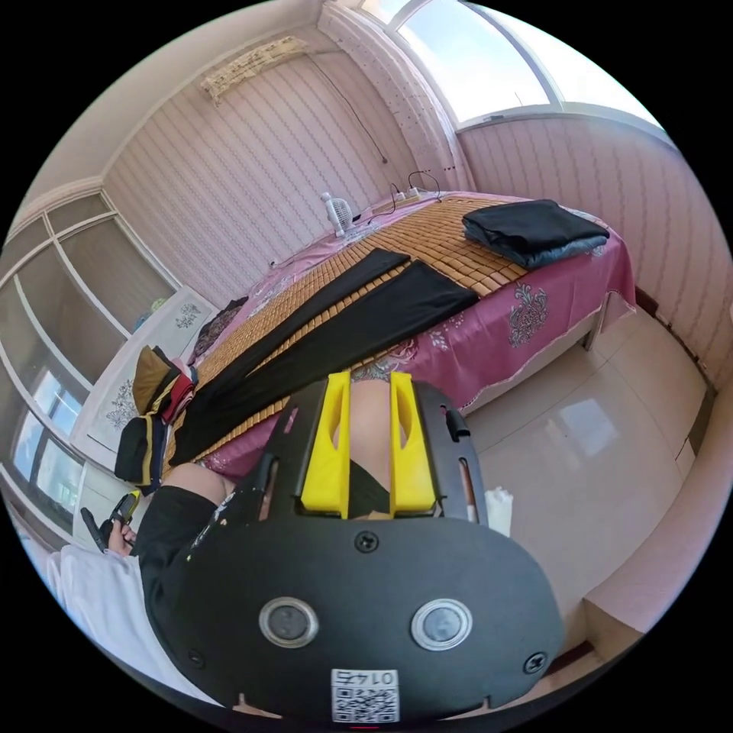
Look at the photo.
the surface at x=303, y=308 camera range = 29 inches
farther one between the surface at x=481, y=203 and the surface at x=337, y=192 = The surface at x=337, y=192
the surface at x=242, y=226 observed depth = 65 inches
the surface at x=463, y=308 distance from lens = 14 inches
distance from camera to the surface at x=216, y=432 = 21 inches
the surface at x=316, y=343 depth estimate = 21 inches
dist the surface at x=481, y=203 to the surface at x=242, y=226 = 85 inches
